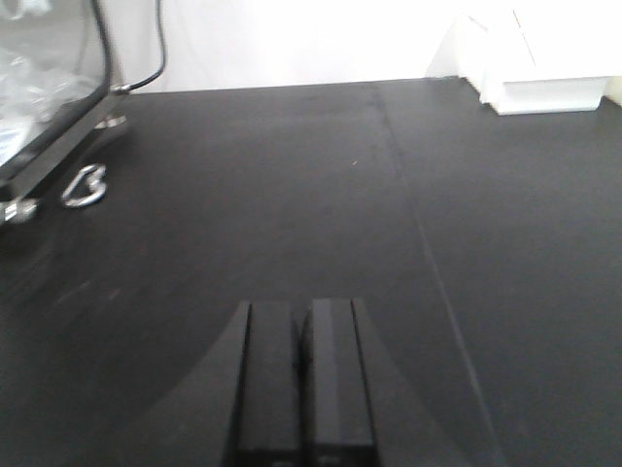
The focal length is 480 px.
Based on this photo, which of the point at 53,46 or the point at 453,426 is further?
the point at 53,46

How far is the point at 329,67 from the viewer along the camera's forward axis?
839mm

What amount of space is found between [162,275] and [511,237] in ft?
0.975

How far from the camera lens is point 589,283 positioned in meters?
0.357

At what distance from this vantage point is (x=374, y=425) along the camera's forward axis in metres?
0.072

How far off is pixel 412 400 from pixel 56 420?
0.276 metres

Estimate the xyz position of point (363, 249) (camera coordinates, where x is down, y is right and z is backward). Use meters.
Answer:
(0.033, 0.055, -0.412)

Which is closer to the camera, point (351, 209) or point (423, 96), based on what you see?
point (351, 209)

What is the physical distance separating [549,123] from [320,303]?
617 mm

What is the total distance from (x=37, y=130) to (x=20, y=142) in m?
0.038

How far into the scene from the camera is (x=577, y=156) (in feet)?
1.752

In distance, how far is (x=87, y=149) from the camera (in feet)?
2.124

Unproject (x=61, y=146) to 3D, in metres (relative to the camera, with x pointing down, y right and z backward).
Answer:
(-0.072, -0.266, -0.536)

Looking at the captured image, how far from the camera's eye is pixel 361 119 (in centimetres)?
68.1

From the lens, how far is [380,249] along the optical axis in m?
0.411

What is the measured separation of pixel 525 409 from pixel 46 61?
608mm

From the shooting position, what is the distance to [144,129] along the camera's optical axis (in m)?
0.703

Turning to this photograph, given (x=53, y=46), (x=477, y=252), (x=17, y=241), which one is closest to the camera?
(x=477, y=252)

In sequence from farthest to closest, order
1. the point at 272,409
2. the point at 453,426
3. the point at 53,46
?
the point at 53,46 → the point at 453,426 → the point at 272,409

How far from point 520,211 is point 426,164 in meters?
0.126

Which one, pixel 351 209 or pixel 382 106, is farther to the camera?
pixel 382 106

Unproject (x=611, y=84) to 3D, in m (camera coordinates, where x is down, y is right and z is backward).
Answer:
(-0.173, 0.425, -0.657)

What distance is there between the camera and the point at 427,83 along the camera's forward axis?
2.658 feet
